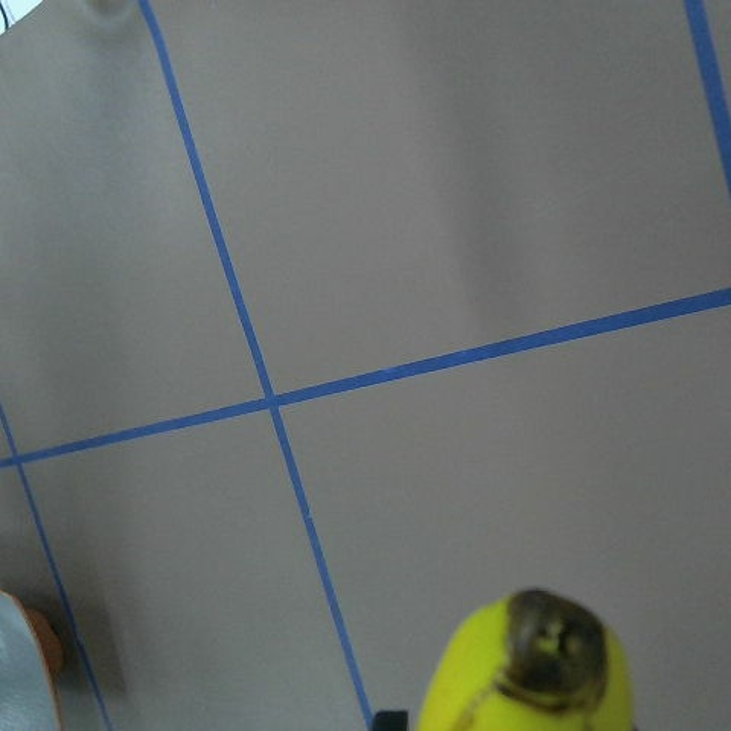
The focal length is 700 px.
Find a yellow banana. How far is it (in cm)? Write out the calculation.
Position in the image: (532, 663)
Endpoints: (442, 660), (625, 660)
Size in pixels = 625 − 442 = 183 px
Actual size ≈ 4.0 cm
Depth = focal length × actual size ÷ size in pixels = 700 × 4.0 ÷ 183 = 15.3 cm
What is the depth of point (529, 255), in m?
0.47
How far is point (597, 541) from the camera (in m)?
0.49
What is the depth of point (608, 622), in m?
0.50
